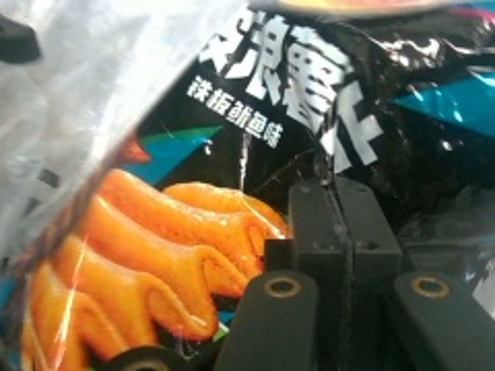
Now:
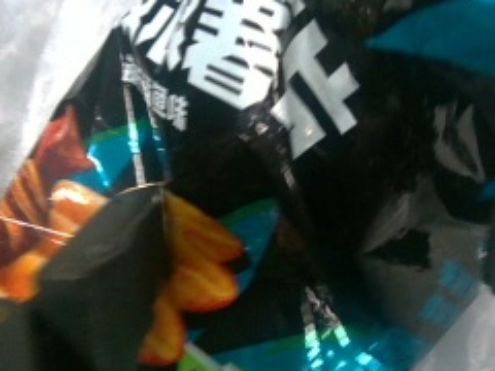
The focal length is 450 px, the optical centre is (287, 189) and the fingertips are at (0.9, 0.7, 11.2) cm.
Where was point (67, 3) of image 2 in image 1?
[141, 38]
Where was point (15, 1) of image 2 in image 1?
[95, 30]
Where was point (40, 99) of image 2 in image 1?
[113, 118]
